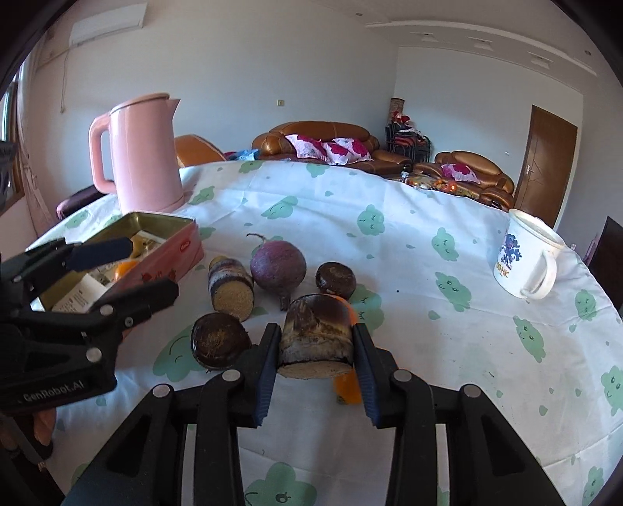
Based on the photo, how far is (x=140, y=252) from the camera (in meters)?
0.257

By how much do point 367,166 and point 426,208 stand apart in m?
2.594

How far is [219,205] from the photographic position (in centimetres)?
39.5

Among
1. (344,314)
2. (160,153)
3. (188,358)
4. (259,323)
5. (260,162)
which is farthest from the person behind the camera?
(260,162)

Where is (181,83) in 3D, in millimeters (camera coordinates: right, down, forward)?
(-1324, -1832, 1559)

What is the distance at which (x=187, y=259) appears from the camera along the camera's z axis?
0.785 ft

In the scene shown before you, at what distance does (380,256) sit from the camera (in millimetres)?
284

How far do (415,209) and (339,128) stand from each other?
313.0 cm

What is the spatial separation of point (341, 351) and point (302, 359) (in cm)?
1.7

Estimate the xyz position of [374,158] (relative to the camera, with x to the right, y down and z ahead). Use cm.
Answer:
(85.1, -154.4, 304.8)

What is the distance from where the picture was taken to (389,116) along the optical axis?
3.724 m

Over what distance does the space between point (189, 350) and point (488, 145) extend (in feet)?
14.365

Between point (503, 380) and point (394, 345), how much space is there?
113mm

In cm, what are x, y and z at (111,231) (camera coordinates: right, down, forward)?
(-28.6, -5.2, 24.3)

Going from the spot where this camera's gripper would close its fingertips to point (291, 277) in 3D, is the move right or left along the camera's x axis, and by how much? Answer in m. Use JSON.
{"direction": "left", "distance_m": 0.021}

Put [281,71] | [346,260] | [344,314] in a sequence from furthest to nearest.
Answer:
1. [281,71]
2. [346,260]
3. [344,314]

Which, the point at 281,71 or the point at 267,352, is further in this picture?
the point at 281,71

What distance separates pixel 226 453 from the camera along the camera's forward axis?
4.3 cm

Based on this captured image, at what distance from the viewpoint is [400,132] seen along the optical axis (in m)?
3.422

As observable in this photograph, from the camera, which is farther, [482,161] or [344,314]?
[482,161]

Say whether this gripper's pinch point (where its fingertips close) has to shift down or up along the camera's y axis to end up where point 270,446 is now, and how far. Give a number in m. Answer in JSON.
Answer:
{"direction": "down", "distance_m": 0.070}

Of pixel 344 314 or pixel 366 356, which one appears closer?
pixel 366 356

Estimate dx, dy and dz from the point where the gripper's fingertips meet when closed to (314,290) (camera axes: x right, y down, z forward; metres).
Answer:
(-0.001, -0.015, 0.103)

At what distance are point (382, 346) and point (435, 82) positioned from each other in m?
4.738

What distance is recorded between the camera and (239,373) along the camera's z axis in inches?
2.99

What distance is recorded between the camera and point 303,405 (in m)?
0.138

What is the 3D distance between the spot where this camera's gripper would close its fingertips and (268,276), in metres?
0.084
